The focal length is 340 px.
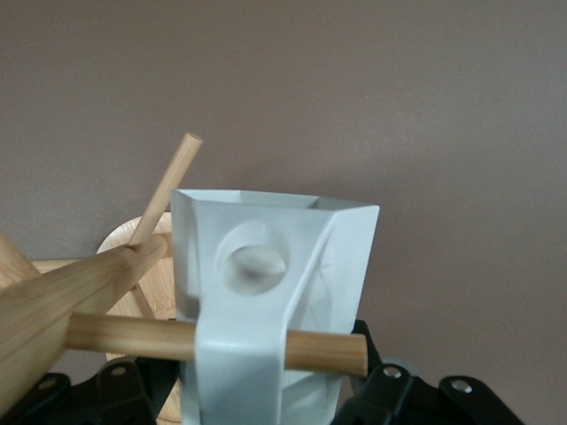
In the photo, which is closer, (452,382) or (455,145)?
(452,382)

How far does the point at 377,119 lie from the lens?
1.276 ft

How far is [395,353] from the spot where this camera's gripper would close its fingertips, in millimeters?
287

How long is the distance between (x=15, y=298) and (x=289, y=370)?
80 mm

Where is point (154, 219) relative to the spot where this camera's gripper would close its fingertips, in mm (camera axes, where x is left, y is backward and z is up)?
(64, -29, 61)

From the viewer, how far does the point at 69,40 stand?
0.318 metres

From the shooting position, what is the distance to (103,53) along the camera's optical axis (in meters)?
0.325

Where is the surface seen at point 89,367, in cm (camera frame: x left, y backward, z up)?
(18.8, -32.4, -14.5)

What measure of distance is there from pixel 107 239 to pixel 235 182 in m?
0.132

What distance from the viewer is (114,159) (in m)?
0.328

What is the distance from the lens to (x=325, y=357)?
4.05 inches

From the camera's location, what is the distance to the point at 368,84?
386 mm

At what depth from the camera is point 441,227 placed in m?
0.409

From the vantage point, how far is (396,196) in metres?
0.395

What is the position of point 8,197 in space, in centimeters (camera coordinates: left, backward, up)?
(25.2, -30.8, 1.8)

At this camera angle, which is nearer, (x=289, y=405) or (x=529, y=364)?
(x=289, y=405)

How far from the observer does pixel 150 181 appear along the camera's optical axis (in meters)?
0.335

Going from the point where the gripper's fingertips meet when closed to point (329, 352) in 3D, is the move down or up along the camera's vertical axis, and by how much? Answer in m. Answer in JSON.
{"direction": "up", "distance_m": 0.021}

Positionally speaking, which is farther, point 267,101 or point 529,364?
point 529,364

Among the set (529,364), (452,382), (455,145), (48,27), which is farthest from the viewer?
(529,364)

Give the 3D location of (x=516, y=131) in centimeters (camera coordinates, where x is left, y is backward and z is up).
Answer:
(-29.1, -43.1, 10.8)

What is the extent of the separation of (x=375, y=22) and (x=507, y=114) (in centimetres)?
20.4

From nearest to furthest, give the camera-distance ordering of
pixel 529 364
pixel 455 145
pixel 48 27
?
pixel 48 27, pixel 455 145, pixel 529 364

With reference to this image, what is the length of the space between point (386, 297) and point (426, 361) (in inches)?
3.79

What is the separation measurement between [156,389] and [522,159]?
0.493 m

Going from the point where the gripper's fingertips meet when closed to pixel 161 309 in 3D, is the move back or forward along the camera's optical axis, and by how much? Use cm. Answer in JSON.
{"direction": "forward", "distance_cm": 16.4}

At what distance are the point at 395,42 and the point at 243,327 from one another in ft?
1.308
